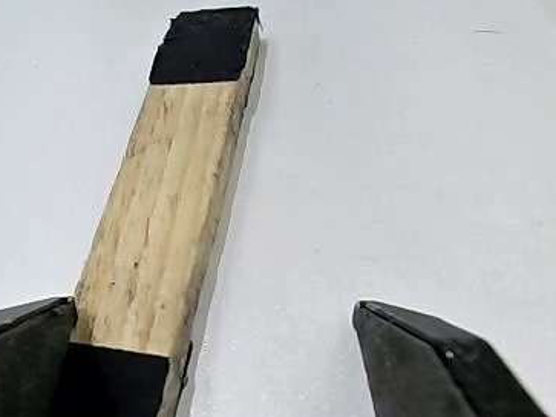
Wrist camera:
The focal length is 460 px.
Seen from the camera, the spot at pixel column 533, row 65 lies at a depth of 15.3 centimetres.
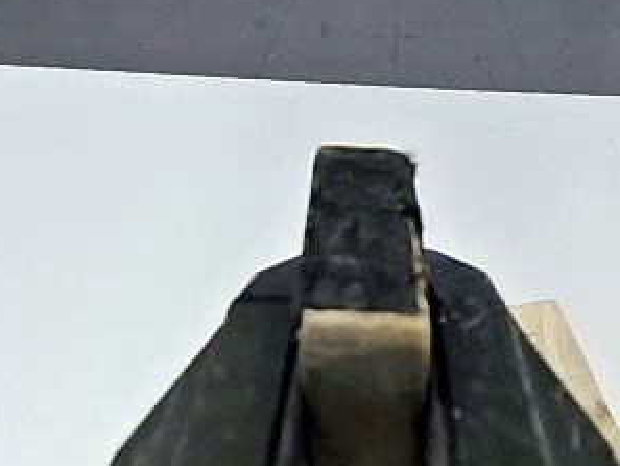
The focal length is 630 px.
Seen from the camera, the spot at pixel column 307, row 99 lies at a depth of 41.6 centimetres.
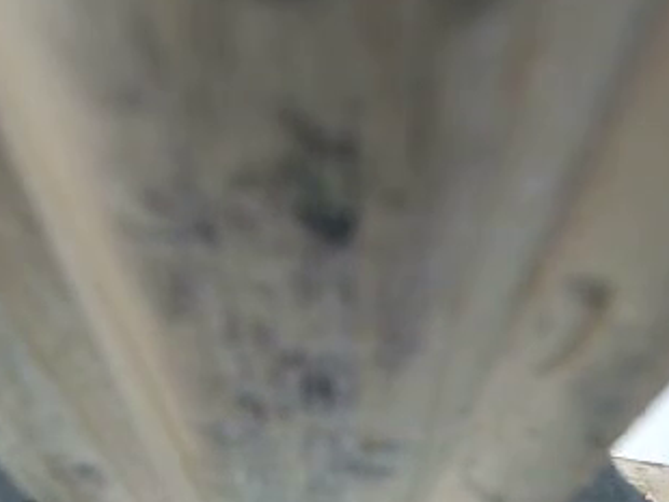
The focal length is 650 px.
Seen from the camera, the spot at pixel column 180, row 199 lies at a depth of 3.9 centimetres.
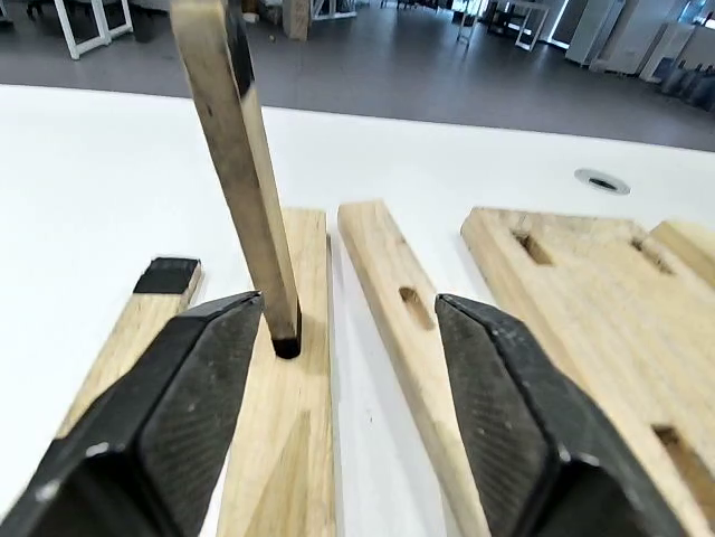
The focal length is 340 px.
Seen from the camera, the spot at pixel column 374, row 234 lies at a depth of 20.9 centimetres.
